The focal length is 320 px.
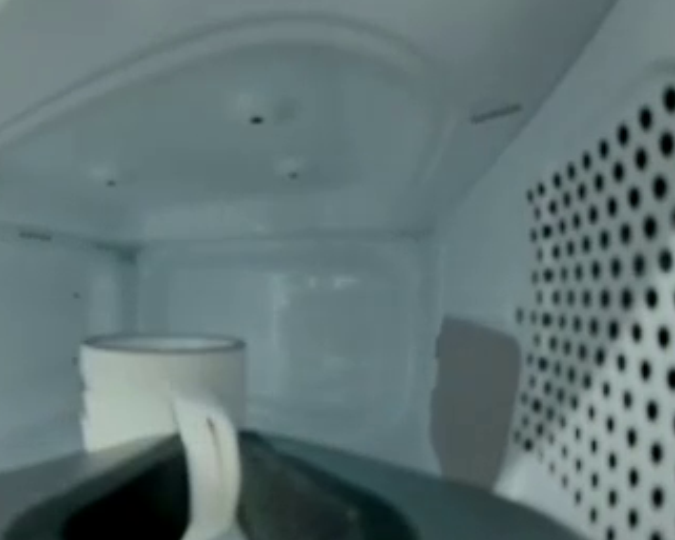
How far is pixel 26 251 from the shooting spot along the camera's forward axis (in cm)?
16.0

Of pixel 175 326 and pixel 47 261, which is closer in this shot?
pixel 47 261

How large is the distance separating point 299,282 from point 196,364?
16.8cm

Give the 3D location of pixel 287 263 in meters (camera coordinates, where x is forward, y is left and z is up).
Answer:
(0.274, 0.042, 0.006)

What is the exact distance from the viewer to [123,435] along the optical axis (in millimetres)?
89

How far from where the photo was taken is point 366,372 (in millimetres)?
256

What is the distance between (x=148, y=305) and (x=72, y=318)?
0.267 ft

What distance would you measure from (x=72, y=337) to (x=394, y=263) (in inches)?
11.40

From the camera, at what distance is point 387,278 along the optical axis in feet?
0.858

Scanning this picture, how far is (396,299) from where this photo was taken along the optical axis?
25.8 cm

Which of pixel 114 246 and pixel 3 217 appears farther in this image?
pixel 114 246

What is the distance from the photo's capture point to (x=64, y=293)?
20.3cm

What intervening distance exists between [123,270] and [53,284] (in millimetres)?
80

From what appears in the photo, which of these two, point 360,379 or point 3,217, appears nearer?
point 3,217

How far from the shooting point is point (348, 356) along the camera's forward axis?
0.851ft

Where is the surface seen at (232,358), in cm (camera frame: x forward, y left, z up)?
(11.7, 4.0, -3.5)

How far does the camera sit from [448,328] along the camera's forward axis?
0.179 m
